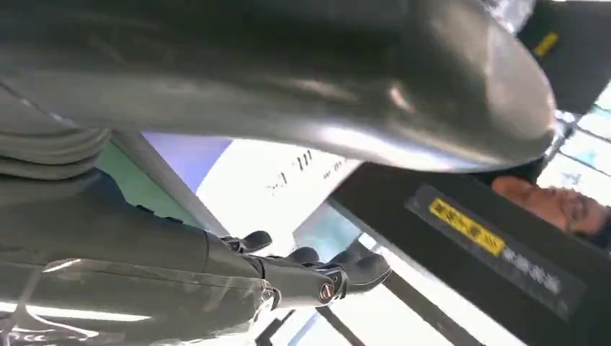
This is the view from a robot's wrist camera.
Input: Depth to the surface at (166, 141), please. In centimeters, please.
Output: 21.2
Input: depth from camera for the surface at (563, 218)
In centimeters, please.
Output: 80.6
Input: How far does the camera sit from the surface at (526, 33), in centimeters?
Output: 68.6
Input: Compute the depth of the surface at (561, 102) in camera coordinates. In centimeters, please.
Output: 56.5
